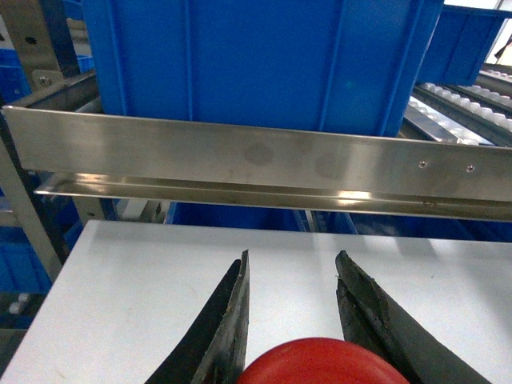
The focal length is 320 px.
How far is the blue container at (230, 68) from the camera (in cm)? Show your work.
Actual size ~ 31.4 cm
Opposite edges: (96, 68), (418, 68)
Apparent size = 418 - 96 = 322 px
Depth = focal length * actual size / apparent size = 320 * 31.4 / 322 = 31.2 cm
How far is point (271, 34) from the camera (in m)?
0.294
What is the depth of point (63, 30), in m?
0.421
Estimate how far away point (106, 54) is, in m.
0.300
